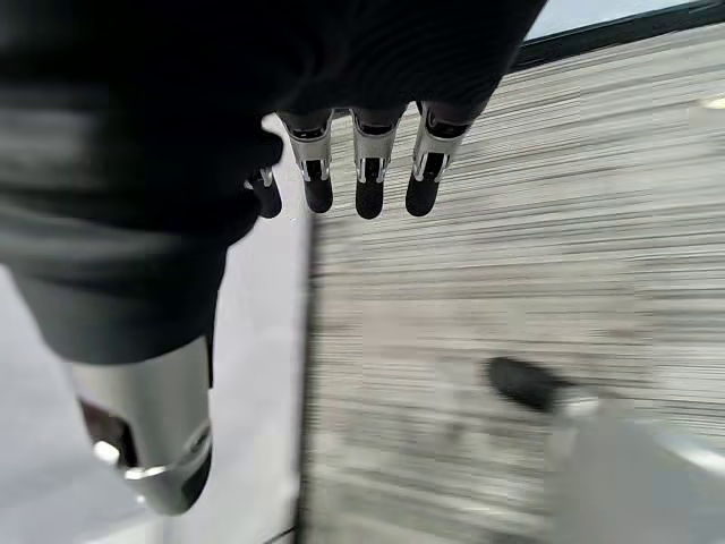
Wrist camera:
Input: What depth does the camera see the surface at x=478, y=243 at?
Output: 57.7 cm.
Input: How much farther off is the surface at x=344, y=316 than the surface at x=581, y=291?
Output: 18.2 cm.
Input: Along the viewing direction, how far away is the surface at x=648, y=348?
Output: 45.2 cm.
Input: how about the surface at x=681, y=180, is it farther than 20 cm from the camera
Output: Yes.
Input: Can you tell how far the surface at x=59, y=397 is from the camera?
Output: 34.0 cm.
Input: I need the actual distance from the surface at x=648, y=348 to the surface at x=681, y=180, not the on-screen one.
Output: 22.5 cm.
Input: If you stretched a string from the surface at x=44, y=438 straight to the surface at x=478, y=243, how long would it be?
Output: 59.0 cm.
